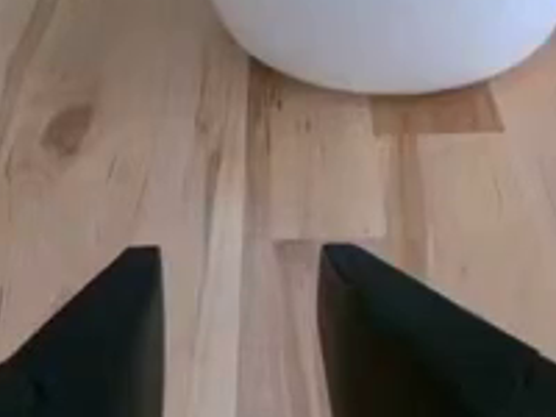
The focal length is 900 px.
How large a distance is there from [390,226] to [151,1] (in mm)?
170

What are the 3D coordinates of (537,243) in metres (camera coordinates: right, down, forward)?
(0.076, 0.009, 0.281)

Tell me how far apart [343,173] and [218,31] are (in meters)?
0.102

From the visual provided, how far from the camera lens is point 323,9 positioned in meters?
0.296

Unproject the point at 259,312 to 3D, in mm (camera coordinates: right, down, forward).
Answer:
(-6, 29, 264)

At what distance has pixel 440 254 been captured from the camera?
0.916 feet

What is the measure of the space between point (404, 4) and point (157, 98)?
0.337ft

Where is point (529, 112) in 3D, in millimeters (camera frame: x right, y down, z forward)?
(87, -34, 328)

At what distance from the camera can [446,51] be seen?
12.11 inches

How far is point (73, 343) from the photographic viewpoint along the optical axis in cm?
7.7

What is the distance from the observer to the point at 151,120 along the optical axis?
330 mm

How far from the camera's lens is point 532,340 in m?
0.256

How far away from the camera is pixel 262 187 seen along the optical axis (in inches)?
11.91

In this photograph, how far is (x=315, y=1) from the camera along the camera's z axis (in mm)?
295

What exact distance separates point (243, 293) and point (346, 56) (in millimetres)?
94

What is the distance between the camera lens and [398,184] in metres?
0.301

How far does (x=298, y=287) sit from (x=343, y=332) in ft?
0.569
